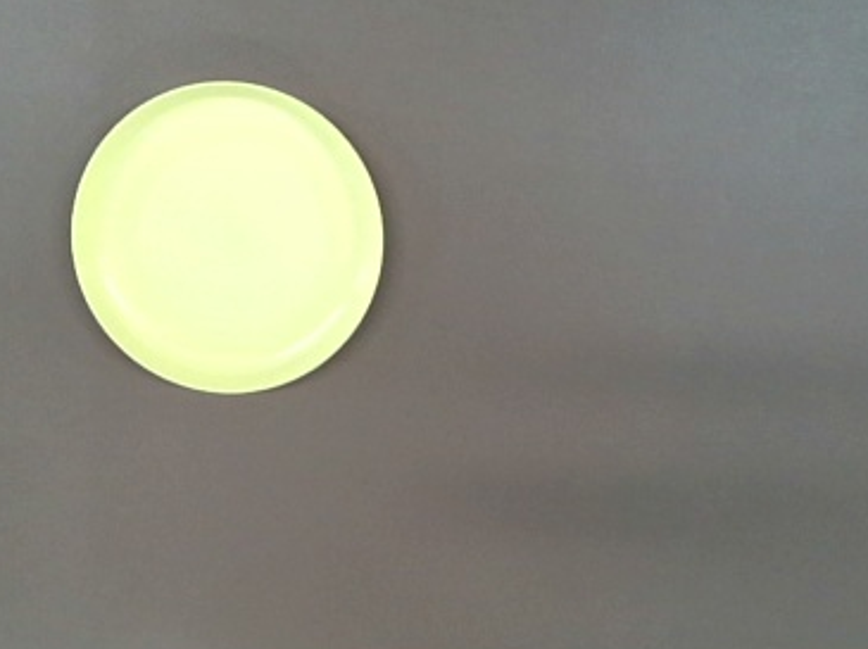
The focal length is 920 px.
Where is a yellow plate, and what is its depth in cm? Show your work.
Pixel: (227, 217)
Edge pixels: (116, 125), (338, 347)
Size in the image = √((338 − 116)² + (347 − 125)²) = 314 px
Actual size ≈ 18.6 cm
Depth = focal length × actual size / size in the image = 920 × 18.6 / 314 = 54.5 cm
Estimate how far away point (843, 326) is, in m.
0.577
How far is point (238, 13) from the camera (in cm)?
52.9
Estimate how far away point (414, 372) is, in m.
0.584
